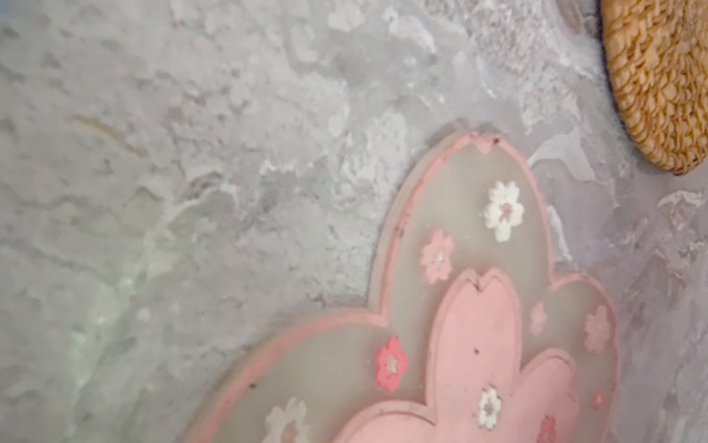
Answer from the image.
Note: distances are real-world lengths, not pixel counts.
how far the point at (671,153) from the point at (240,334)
16.9cm.
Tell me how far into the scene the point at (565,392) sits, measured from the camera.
17.8cm.
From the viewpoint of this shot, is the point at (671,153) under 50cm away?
Yes.
